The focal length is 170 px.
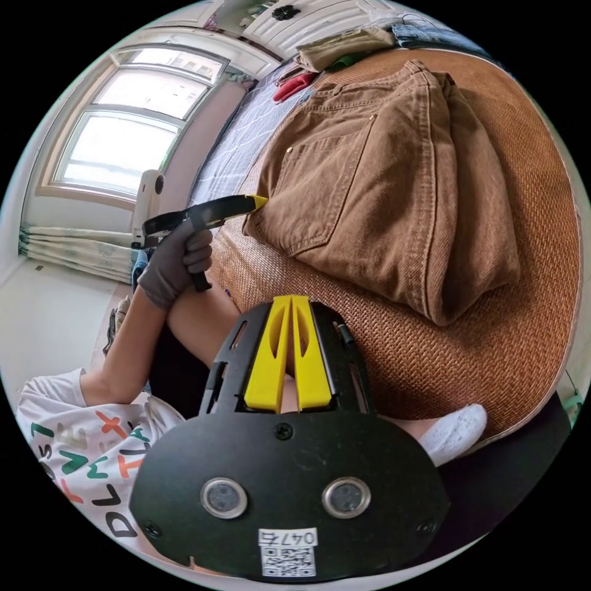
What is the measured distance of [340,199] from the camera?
0.546ft

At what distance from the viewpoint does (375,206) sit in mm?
129

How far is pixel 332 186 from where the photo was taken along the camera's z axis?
6.97 inches

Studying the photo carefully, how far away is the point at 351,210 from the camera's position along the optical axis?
0.150 meters

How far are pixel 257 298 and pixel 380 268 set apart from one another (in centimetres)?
22.9

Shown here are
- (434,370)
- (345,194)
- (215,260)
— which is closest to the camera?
(434,370)

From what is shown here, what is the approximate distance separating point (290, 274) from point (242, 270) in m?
0.160

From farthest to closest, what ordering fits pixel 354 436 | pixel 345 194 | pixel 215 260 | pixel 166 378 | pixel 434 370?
pixel 215 260 > pixel 166 378 > pixel 345 194 > pixel 434 370 > pixel 354 436

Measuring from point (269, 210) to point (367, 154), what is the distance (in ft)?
0.672

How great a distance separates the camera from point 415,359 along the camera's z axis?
127mm

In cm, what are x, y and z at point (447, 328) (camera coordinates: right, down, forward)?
(13.1, 2.5, 11.5)

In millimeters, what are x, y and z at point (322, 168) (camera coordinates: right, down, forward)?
(38, -188, 204)

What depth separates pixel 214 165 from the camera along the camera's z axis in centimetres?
107.0

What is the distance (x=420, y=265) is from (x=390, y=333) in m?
0.075

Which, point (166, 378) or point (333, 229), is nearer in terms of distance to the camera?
point (333, 229)

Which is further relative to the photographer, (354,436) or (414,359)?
(414,359)

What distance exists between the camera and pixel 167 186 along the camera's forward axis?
144.4 centimetres

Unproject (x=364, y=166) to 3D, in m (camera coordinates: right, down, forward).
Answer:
(0.068, -0.134, 0.136)

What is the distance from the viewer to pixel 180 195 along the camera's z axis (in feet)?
5.248

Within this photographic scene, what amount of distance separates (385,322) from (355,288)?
5.3 cm

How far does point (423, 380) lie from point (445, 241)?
11.6 cm

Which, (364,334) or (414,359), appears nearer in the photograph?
(414,359)

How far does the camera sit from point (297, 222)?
220 millimetres
